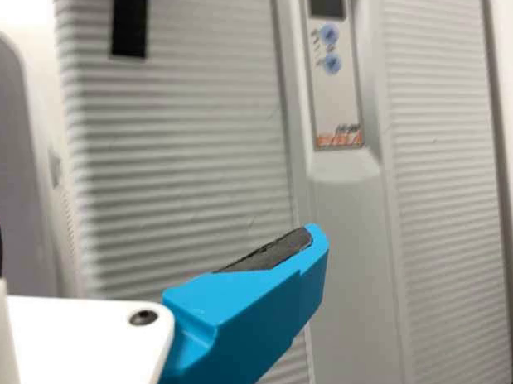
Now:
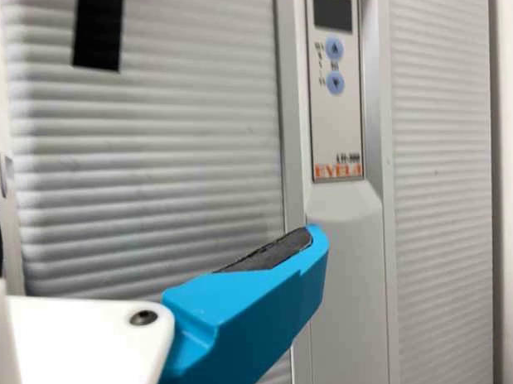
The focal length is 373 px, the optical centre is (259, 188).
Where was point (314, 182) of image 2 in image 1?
[316, 150]
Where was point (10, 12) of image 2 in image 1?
[63, 15]
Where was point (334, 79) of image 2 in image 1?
[331, 60]
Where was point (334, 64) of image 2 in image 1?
[330, 48]
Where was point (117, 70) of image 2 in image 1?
[146, 57]
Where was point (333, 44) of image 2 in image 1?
[328, 30]
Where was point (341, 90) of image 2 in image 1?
[337, 70]
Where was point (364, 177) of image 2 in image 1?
[363, 145]
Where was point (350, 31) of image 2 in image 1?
[343, 18]
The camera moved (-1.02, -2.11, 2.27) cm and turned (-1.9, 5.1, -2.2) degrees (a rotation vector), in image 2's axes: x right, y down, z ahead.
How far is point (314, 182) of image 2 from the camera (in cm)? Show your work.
Same point in image 1: (316, 150)
Lens distortion: small
With the camera's turn undone = (316, 150) rotated by (1.9, -5.1, 2.2) degrees = (284, 139)
Disparity in y = 139 - 182 = -43 px
Pixels from centre = 139 - 188 = -49 px
Depth = (focal length * move down - pixels from centre * move ahead) / disparity = (373 * (-2.11) - (-49) * 2.27) / (-43) = (-787.03 - (-111.23)) / (-43) = -675.8 / (-43) = 15.7 cm
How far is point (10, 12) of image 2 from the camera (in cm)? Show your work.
Same point in image 1: (63, 15)
Lens distortion: small
With the camera's turn undone = (63, 15) rotated by (1.9, -5.1, 2.2) degrees = (22, -19)
Disparity in y = -19 - 12 = -31 px
Pixels from centre = -19 - 188 = -207 px
Depth = (focal length * move down - pixels from centre * move ahead) / disparity = (373 * (-2.11) - (-207) * 2.27) / (-31) = (-787.03 - (-469.89)) / (-31) = -317.14 / (-31) = 10.2 cm
